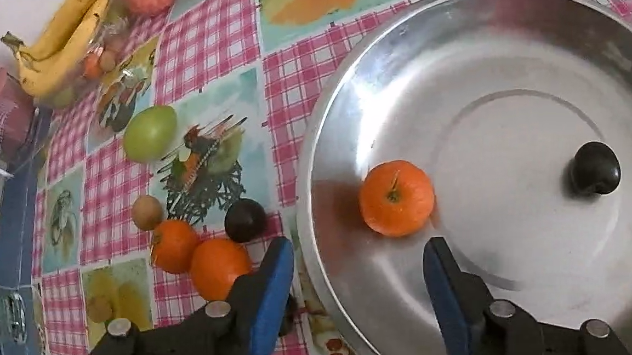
Q1. Next: the tangerine at (174, 239) or the orange at (397, 194), which is closer to the camera?
A1. orange

Q2. 2.2 cm wide hole, the orange at (397, 194) pass or not
Yes or no?
A2. no

